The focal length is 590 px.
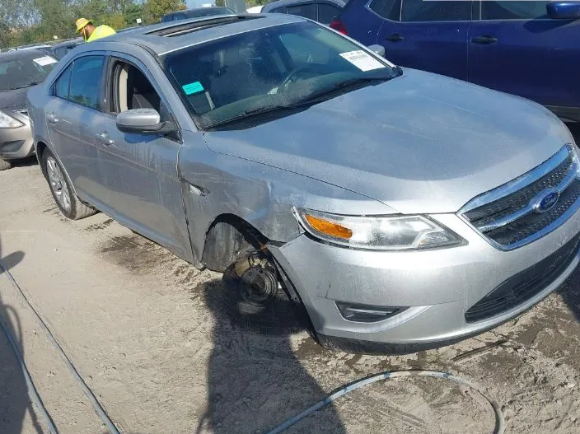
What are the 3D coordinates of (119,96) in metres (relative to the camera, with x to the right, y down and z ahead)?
(-1.24, -0.87, 4.21)

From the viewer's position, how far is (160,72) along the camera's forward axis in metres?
3.61

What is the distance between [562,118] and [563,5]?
966mm

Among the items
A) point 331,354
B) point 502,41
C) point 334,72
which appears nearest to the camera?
point 331,354

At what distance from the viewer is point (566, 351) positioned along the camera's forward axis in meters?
2.96

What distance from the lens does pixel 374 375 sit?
9.73ft

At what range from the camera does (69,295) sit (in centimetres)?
428

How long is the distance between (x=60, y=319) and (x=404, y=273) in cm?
256

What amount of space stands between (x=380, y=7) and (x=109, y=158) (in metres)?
4.00

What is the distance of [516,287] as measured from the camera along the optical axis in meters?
2.67

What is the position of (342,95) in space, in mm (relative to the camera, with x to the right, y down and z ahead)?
(318, -744, 3594)

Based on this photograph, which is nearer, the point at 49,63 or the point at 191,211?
the point at 191,211

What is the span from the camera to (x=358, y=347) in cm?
275

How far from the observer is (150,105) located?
407 centimetres

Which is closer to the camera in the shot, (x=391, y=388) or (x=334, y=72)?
(x=391, y=388)

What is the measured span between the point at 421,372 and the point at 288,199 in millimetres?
1100

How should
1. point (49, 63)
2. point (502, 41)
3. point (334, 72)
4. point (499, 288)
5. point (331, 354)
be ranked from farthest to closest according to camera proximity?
1. point (49, 63)
2. point (502, 41)
3. point (334, 72)
4. point (331, 354)
5. point (499, 288)

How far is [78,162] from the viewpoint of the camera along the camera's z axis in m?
4.77

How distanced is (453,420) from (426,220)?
0.91m

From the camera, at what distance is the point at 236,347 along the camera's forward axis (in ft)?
11.0

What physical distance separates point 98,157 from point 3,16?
6853 cm

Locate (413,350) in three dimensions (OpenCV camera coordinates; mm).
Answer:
(558, 606, 2681)

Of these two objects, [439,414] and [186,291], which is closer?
[439,414]
